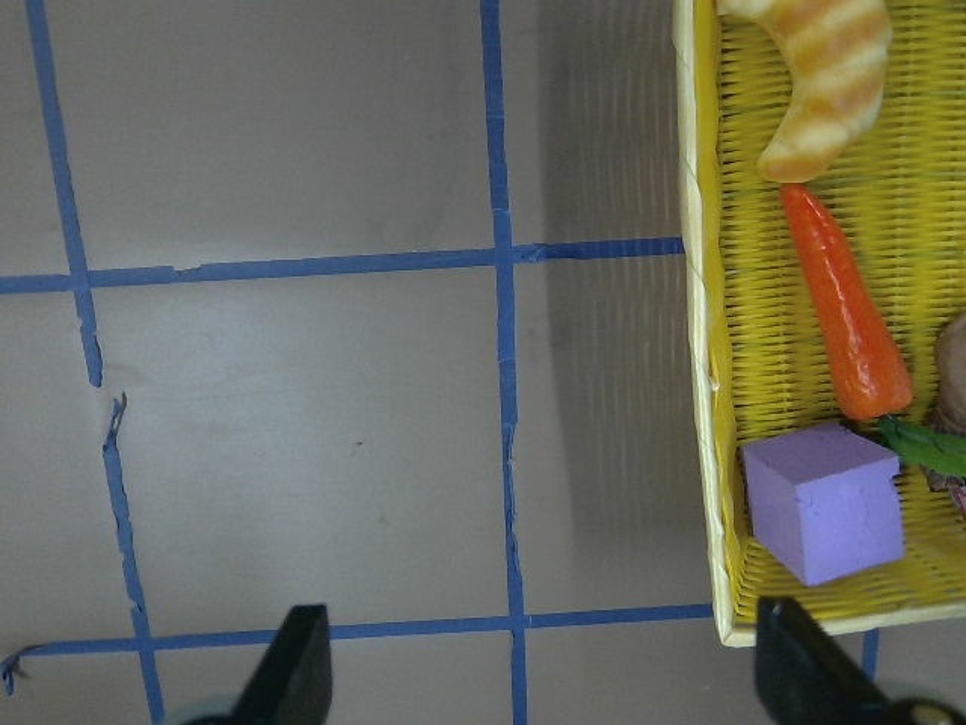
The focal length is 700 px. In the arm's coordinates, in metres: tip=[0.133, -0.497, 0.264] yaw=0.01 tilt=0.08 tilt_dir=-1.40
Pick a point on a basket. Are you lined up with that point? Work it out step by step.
Basket: pixel (894, 189)
Where the gripper would land: (502, 386)
Offset right in the picture ~ 0.225 m
Offset up in the picture ~ 0.113 m
Picture right, in the arm's axes = (cos(yaw), sin(yaw)) = (cos(0.01), sin(0.01)) = (1.000, 0.010)
Picture up, in the arm's axes = (-sin(yaw), cos(yaw)) = (-0.010, 1.000)
Move = offset right * picture right + offset up * picture up = 0.225 * (1.000, 0.010) + 0.113 * (-0.010, 1.000) = (0.224, 0.115) m
New position = tip + move = (0.133, -0.497) + (0.224, 0.115) = (0.357, -0.382) m
Distance to move = sqrt(0.224**2 + 0.115**2) = 0.252 m
Lined up (within 0.02 m)? 0.252 >= 0.02, so no
